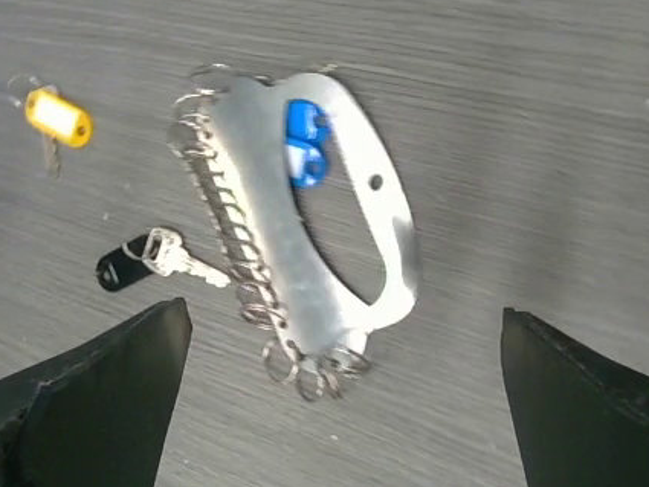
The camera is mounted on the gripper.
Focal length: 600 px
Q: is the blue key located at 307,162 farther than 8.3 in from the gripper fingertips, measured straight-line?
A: Nope
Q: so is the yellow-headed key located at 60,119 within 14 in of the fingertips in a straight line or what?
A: Yep
